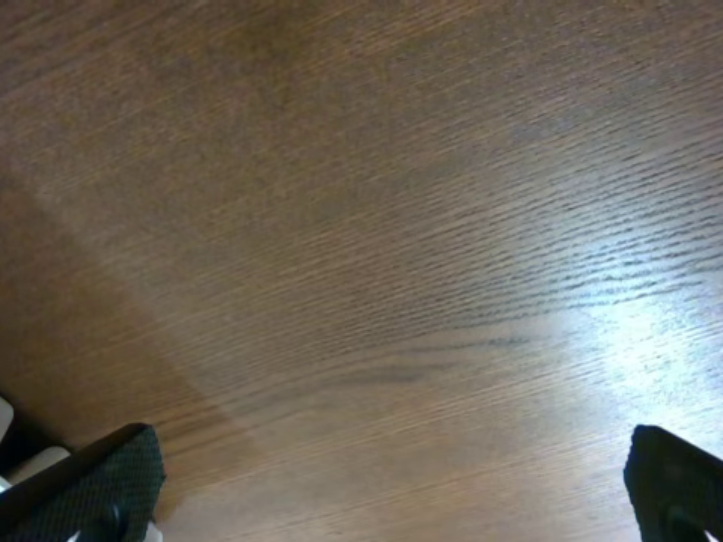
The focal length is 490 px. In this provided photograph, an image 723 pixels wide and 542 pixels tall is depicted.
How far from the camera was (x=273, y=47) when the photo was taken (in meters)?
0.164

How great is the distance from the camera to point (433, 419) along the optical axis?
0.238 meters

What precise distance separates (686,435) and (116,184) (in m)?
0.287

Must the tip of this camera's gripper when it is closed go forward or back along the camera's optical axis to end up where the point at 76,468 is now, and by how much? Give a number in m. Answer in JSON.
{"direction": "back", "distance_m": 0.019}

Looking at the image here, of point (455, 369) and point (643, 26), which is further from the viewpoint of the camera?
point (455, 369)

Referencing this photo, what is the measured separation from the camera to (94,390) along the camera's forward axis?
0.237 m

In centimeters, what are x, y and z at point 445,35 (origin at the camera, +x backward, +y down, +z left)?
(-16.0, -7.8, -2.8)

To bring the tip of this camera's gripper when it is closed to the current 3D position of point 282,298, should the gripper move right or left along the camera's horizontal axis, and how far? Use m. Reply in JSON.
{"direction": "left", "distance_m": 0.038}

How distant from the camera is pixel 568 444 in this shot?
0.799 ft

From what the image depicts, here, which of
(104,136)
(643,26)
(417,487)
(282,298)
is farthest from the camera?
(417,487)

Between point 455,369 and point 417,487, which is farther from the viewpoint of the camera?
point 417,487

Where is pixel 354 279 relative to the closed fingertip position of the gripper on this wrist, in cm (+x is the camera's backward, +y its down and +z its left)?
(-10.9, -3.1, 0.8)

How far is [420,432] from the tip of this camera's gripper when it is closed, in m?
0.157

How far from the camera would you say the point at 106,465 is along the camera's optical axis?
8.0cm

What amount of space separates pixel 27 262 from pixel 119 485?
160mm

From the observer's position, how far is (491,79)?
165mm

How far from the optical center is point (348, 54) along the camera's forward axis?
0.164 metres

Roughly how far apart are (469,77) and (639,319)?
0.130 metres

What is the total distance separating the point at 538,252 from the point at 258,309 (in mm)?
120

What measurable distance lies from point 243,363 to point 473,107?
0.148 meters

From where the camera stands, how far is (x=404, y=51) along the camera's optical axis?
0.533 feet

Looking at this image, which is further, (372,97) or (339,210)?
(339,210)

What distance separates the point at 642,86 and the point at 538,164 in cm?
4.3

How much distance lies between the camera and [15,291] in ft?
0.697

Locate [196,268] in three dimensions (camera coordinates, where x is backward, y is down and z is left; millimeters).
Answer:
(-204, -1, 67)

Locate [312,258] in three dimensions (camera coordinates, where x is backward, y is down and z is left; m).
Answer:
(-0.200, -0.005, 0.019)

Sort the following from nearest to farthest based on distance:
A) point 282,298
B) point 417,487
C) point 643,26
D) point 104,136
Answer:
point 643,26, point 104,136, point 282,298, point 417,487
